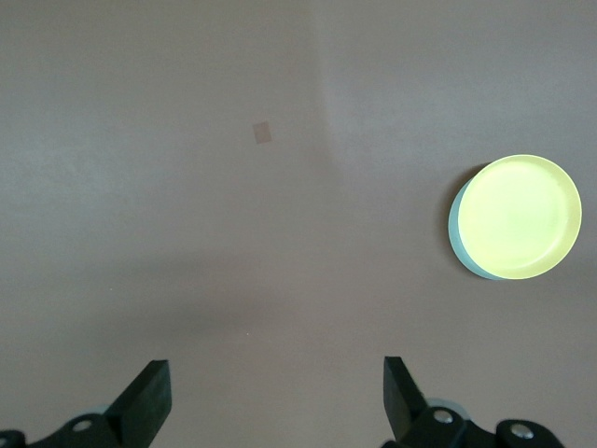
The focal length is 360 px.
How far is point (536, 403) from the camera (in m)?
0.604
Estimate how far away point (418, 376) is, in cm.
59.6
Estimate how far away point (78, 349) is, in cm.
58.7
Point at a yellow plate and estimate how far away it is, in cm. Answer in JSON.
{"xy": [520, 210], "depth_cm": 55.4}
